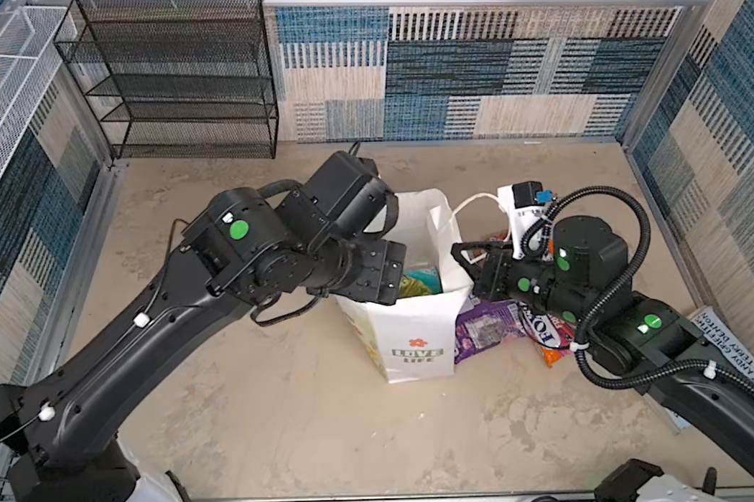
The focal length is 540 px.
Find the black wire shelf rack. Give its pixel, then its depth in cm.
(179, 76), 113.5 cm
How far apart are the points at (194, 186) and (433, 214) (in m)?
0.590
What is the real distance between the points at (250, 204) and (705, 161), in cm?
96.8
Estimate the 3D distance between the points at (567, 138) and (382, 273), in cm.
91.5
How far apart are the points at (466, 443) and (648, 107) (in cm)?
84.2
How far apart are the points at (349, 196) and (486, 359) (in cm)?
58.6
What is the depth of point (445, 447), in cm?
83.2
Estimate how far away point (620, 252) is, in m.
0.538
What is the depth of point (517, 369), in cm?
90.7
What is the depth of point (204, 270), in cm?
40.3
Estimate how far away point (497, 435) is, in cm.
84.0
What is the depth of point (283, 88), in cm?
116.7
